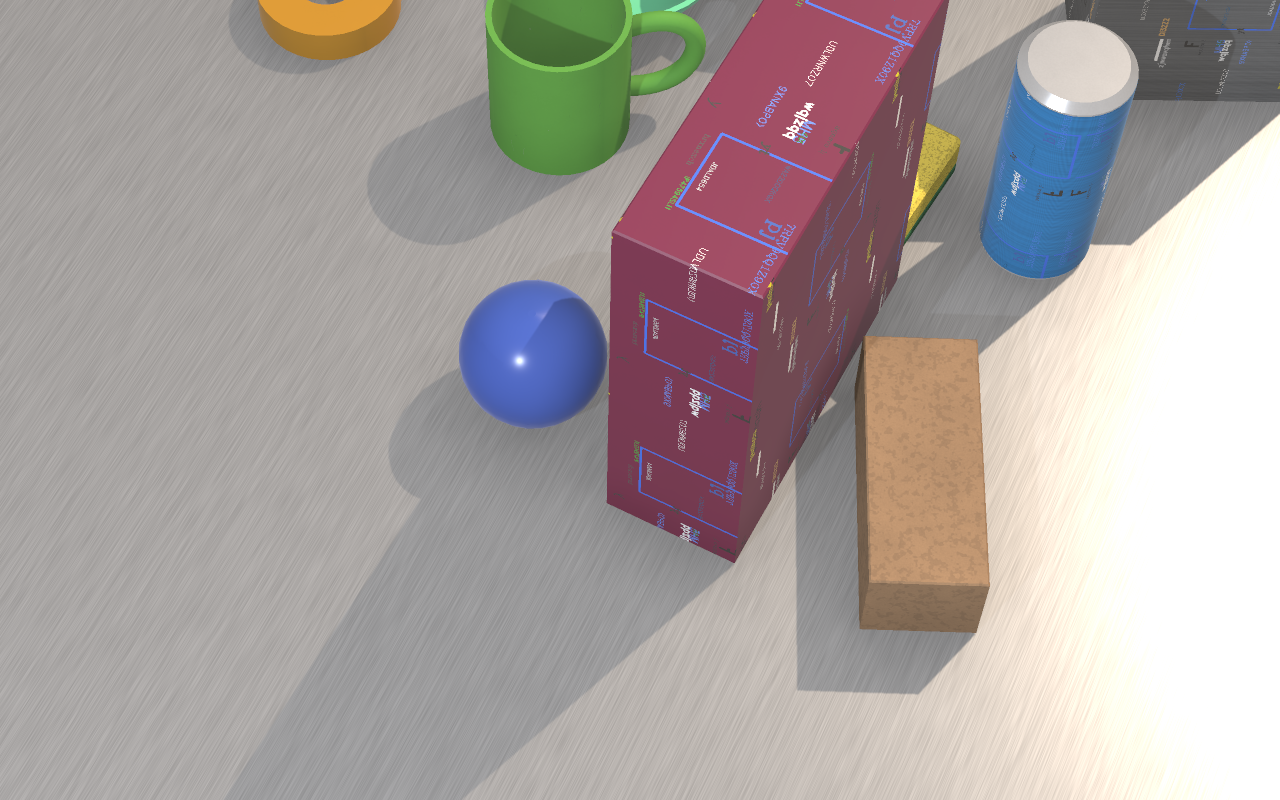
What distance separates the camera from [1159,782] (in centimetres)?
109.4

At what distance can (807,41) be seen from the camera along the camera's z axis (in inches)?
40.40

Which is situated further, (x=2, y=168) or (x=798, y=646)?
(x=2, y=168)

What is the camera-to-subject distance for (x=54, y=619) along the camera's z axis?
112.3 cm

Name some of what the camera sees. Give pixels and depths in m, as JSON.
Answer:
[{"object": "box", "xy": [920, 485], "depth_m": 1.114}, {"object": "ball", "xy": [533, 354], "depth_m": 1.126}]

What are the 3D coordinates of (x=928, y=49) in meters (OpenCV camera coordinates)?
(0.117, -0.143, 1.053)

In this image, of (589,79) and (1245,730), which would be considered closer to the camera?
(1245,730)

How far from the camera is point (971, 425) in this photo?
1130 millimetres

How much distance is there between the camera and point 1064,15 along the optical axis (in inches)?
51.58

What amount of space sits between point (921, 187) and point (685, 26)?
0.14 metres

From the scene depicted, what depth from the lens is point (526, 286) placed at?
1144 mm

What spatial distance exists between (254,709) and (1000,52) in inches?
19.69

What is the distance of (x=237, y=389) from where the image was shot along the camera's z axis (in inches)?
46.68

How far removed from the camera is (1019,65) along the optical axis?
3.694ft

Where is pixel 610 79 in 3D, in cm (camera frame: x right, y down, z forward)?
(-1.4, -14.9, 120.5)

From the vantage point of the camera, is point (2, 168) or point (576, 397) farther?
point (2, 168)

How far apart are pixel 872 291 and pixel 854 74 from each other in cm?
17.6

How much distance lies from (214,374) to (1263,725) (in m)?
0.49
